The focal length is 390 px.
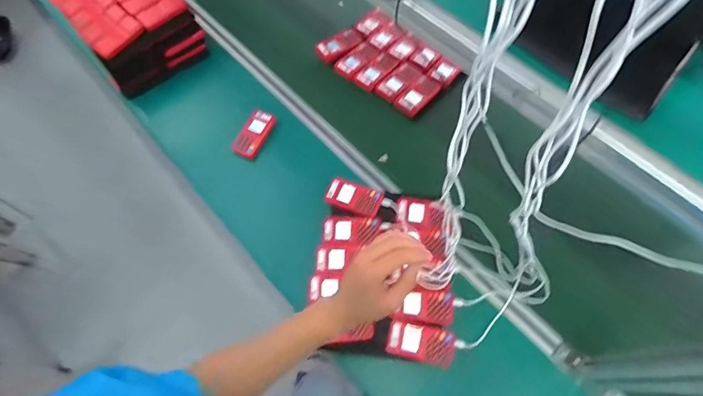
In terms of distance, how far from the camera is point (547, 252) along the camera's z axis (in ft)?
2.514

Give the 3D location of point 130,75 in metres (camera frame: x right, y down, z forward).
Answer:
(-0.578, -0.320, 1.027)

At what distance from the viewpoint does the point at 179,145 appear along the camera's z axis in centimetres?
107.8

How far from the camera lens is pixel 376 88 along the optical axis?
101.9 cm

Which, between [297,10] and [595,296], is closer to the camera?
[595,296]

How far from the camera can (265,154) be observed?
107.2 cm

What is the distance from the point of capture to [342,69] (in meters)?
1.033

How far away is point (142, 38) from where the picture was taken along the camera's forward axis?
99.4 cm

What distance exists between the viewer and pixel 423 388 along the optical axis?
2.662 feet

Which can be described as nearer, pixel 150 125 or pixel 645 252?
pixel 645 252

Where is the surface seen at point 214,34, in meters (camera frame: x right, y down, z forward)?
(-0.373, -0.447, 1.073)

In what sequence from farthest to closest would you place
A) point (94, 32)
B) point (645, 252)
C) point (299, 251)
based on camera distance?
point (299, 251)
point (94, 32)
point (645, 252)

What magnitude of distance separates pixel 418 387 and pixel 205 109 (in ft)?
2.848

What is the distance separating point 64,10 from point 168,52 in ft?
0.906

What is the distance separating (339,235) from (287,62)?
180.9 cm

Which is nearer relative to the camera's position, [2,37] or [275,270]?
[275,270]

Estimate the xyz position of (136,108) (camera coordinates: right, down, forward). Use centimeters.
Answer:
(-57.6, -24.1, 105.6)

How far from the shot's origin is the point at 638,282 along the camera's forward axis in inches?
26.40

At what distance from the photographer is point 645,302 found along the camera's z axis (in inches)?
26.00

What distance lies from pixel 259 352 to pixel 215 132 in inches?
29.83

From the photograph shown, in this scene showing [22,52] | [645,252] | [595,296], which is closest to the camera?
[645,252]

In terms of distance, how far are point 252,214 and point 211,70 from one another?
0.409 m

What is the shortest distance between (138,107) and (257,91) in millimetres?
339
